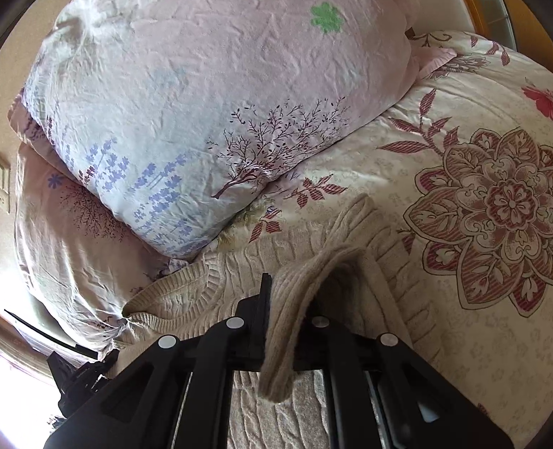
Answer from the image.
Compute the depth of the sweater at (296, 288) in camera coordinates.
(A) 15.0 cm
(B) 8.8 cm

(B)

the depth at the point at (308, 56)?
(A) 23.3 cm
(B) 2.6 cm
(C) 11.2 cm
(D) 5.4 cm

(C)

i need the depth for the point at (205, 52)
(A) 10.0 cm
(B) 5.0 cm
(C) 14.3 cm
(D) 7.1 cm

(A)

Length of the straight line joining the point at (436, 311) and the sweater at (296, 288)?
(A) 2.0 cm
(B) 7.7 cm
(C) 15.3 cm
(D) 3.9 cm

(B)

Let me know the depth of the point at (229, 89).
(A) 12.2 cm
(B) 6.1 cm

(A)

